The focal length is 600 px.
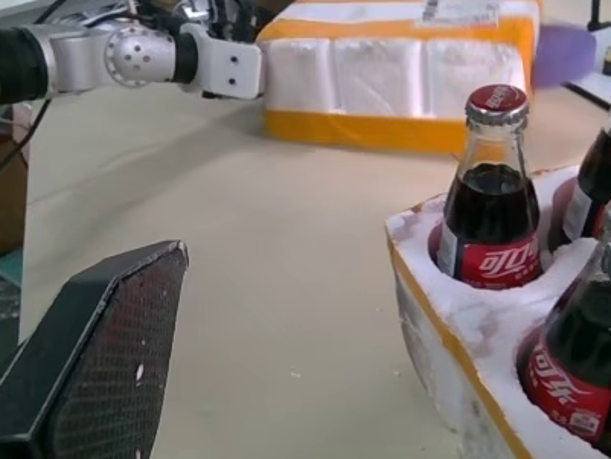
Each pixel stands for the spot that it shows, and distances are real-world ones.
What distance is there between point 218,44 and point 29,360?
1.610 ft

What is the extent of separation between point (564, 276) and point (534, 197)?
0.042m

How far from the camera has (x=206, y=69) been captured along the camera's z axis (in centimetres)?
52.7

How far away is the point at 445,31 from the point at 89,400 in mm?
486

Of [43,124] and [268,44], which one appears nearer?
[268,44]

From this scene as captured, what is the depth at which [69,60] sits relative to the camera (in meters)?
0.470

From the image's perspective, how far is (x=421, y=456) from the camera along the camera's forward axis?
0.323 meters

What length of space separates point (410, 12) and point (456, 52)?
0.266 feet

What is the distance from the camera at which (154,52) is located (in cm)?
50.4

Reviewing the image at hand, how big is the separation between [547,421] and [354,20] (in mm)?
405

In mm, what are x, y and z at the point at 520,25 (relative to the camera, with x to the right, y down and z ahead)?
(177, -168, 490)

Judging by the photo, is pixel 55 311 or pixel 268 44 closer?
pixel 55 311

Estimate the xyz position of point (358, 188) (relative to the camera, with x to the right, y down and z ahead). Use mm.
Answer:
(46, -35, 515)

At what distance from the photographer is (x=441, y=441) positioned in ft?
1.078

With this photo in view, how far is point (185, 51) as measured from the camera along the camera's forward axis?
0.519 m

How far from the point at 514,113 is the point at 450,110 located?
0.842ft

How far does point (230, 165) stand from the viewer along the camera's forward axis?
0.568 m

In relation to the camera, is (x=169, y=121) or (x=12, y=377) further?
(x=169, y=121)

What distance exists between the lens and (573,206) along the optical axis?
32.1cm

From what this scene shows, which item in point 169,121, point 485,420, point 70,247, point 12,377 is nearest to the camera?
point 12,377

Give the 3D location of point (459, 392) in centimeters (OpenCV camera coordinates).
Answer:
(7.3, 7.7, 28.5)

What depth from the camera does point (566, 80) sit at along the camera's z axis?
0.523 meters

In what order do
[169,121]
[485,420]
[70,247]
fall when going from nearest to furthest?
[485,420]
[70,247]
[169,121]
